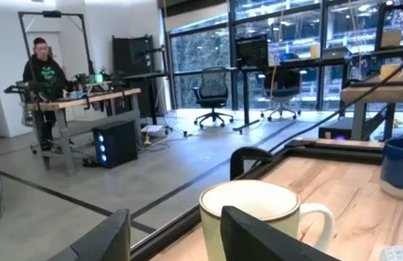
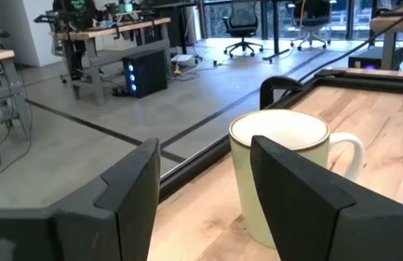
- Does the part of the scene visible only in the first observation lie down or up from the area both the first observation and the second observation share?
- up
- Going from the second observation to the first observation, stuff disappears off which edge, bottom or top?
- bottom
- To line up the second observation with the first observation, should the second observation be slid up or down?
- down
